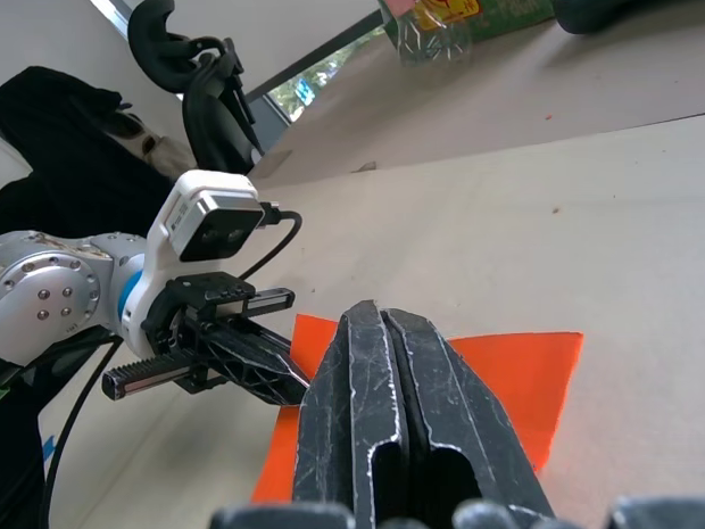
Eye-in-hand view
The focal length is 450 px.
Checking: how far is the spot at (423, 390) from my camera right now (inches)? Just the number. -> 2.6
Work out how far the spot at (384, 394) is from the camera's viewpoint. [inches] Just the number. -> 2.5
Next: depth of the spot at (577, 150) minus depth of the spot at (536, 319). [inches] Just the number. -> 2.3
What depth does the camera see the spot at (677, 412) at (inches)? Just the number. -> 5.6
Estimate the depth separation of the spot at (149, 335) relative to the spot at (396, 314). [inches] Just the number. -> 6.1
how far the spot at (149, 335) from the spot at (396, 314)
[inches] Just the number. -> 7.8
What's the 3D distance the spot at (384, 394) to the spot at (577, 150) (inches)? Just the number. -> 9.5
